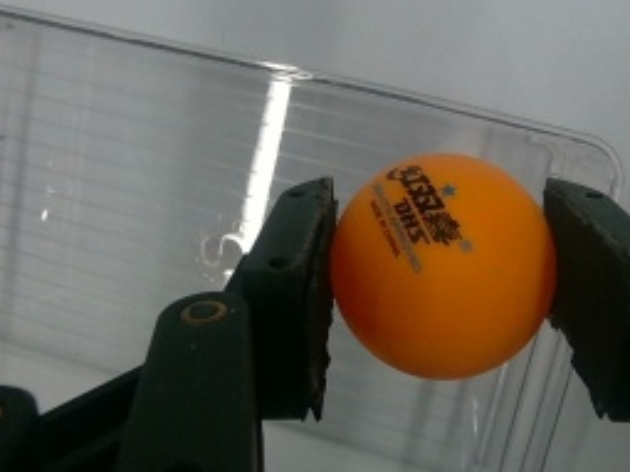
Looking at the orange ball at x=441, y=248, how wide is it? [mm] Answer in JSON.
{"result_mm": 34}
